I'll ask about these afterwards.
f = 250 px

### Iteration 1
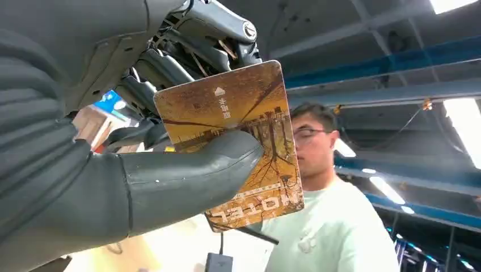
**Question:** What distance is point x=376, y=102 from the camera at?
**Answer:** 218.1 centimetres

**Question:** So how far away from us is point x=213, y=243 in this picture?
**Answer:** 46.0 centimetres


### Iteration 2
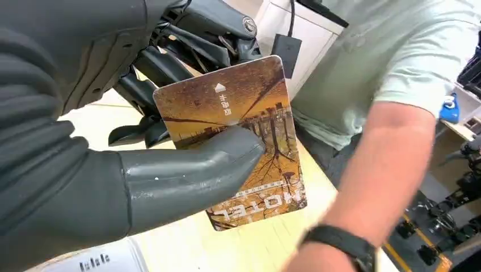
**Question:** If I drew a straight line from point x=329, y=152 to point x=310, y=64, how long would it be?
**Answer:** 33.4 centimetres

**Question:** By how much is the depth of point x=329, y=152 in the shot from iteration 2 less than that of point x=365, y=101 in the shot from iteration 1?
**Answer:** 148.2 centimetres

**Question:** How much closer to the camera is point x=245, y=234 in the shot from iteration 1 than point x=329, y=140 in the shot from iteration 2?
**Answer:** 24.5 centimetres


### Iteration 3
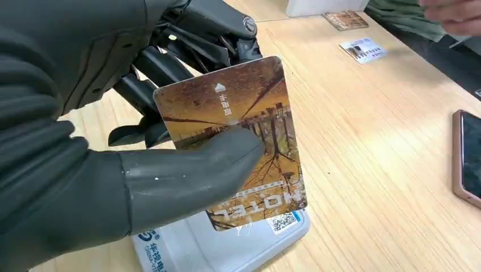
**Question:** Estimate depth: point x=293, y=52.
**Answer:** 37.1 centimetres

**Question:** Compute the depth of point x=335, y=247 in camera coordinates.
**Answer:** 21.1 centimetres

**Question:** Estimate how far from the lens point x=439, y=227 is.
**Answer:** 24.6 centimetres

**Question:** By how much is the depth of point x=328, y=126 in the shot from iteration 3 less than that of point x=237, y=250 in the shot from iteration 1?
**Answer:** 18.6 centimetres

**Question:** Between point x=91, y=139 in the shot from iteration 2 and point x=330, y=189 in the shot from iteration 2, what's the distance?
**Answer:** 44.4 centimetres


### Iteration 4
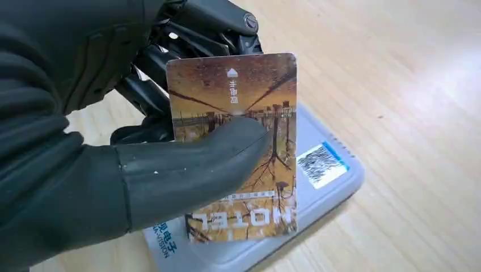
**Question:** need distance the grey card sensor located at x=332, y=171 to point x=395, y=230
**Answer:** 5.5 centimetres

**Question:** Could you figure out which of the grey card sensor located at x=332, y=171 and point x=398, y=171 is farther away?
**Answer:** point x=398, y=171

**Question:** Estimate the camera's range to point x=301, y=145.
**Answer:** 14.5 centimetres

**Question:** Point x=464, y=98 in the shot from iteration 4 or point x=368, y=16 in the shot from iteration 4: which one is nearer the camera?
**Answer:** point x=464, y=98 in the shot from iteration 4

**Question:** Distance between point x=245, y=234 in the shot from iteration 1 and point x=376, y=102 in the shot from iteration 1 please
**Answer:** 213.2 centimetres

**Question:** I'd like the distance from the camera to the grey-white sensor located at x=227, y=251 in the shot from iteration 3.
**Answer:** 16.6 centimetres

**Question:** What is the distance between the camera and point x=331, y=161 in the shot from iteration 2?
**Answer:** 76.3 centimetres

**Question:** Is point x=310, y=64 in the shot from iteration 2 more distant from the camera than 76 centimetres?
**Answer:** no

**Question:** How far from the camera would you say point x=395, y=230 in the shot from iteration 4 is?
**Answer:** 14.3 centimetres

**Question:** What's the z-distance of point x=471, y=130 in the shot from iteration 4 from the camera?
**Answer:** 18.3 centimetres

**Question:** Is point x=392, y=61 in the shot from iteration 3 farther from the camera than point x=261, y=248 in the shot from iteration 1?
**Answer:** no

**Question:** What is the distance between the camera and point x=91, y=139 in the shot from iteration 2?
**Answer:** 32.4 centimetres

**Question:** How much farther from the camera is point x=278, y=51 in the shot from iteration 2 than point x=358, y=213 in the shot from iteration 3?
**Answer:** 15.0 centimetres

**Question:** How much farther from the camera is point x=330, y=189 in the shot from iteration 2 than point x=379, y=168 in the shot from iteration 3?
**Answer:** 24.1 centimetres

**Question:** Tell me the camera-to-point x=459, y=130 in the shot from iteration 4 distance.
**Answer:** 18.4 centimetres

